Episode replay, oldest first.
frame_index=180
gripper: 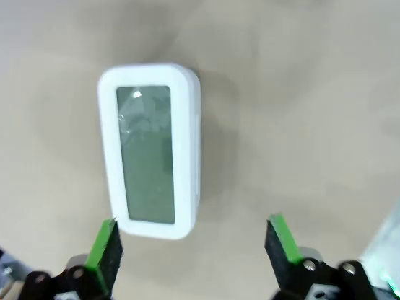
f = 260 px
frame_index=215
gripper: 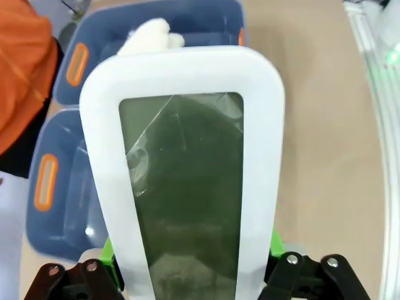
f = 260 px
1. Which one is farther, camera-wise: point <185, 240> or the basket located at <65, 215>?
the basket located at <65, 215>
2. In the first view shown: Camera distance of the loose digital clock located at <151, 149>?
~18.7cm
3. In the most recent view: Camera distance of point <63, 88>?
~36.6cm
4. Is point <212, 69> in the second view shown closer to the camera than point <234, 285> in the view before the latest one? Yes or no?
yes
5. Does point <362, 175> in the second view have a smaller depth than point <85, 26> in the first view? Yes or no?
no
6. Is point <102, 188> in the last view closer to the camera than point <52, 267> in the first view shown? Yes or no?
yes
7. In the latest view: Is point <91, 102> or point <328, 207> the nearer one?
point <91, 102>
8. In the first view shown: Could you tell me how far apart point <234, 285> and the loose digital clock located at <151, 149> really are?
~20.0cm
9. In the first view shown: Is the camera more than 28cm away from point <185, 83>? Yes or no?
no
